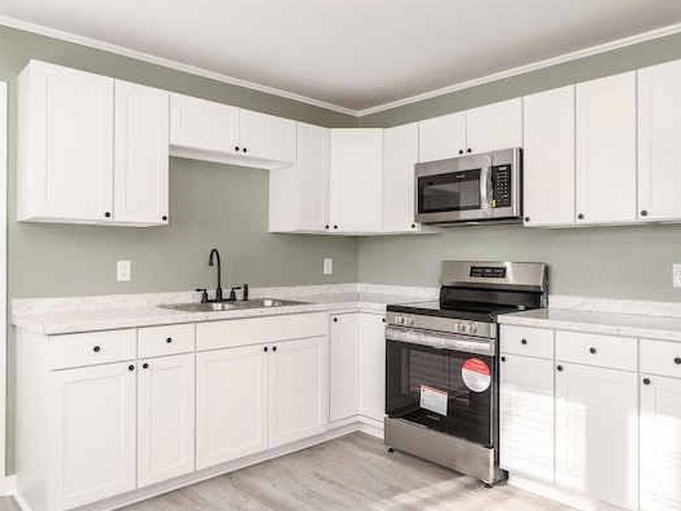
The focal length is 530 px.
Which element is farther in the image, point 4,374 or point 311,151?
point 311,151

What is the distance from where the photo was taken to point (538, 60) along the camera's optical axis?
3.27 metres

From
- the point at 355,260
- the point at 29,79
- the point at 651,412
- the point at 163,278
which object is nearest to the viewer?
the point at 651,412

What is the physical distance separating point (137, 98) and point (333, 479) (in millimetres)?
2363

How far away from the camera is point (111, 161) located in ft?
9.42

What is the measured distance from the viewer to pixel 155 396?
2725 mm

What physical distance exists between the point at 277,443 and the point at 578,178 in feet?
7.55

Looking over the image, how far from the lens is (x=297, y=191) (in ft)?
12.3

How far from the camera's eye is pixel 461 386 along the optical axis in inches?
115

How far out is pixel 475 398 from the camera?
2.86 metres

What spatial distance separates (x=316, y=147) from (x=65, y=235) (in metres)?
1.72

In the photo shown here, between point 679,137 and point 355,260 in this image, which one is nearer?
point 679,137

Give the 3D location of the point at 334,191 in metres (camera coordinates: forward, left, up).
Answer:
(3.91, 0.04, 0.47)

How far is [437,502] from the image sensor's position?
8.76 feet

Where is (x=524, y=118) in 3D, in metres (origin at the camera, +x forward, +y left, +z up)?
(3.04, -1.07, 0.80)

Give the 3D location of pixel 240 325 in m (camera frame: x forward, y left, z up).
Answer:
(3.03, 0.56, -0.40)

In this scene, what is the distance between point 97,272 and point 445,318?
202 centimetres

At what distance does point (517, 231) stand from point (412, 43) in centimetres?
135

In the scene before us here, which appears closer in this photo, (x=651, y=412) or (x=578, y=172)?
(x=651, y=412)

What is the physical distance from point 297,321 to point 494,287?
51.1 inches

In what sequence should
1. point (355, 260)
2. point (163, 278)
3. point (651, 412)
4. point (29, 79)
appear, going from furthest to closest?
point (355, 260)
point (163, 278)
point (29, 79)
point (651, 412)

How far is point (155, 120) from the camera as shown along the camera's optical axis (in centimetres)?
302

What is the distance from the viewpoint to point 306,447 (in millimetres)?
3438
